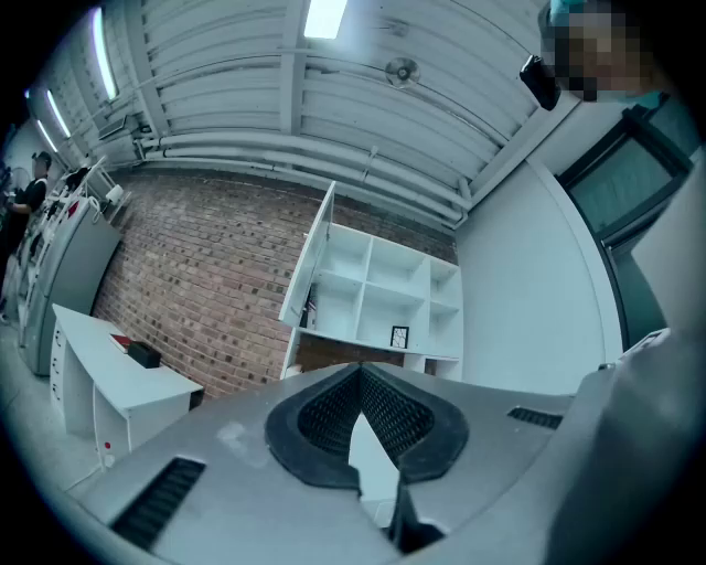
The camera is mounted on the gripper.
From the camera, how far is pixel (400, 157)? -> around 53.4 in
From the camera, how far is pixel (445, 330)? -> around 41.5 in
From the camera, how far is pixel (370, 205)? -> around 60.7 in
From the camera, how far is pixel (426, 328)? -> around 34.8 in
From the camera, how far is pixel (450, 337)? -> around 39.1 in
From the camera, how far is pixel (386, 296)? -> around 39.7 in
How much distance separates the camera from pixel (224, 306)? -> around 36.1 in
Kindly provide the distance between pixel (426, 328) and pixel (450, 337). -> around 10.9 in
